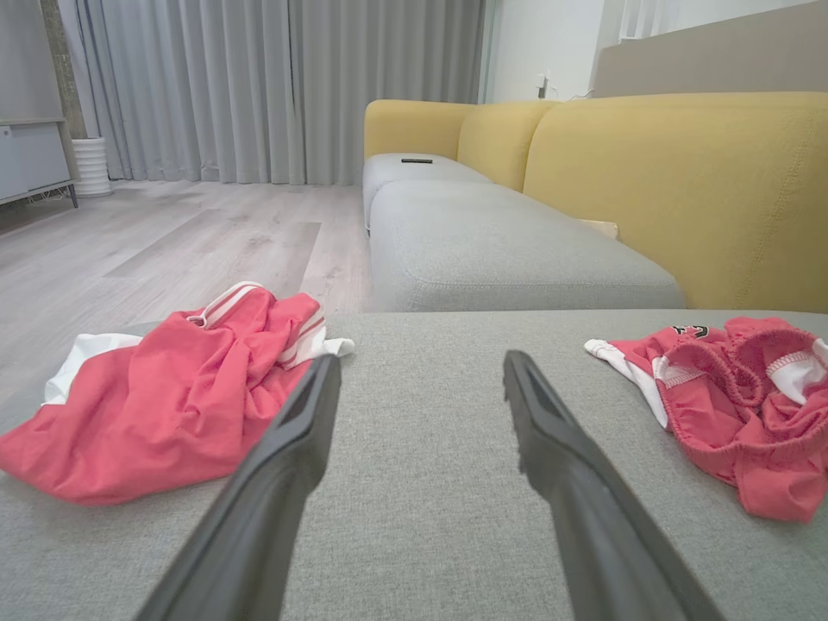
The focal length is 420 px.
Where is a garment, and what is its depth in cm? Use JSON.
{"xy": [777, 415], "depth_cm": 27.3}
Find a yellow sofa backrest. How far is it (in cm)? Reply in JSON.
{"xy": [754, 184], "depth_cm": 70.3}
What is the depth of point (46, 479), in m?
0.224
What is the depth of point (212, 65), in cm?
315.7
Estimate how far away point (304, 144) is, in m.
3.509
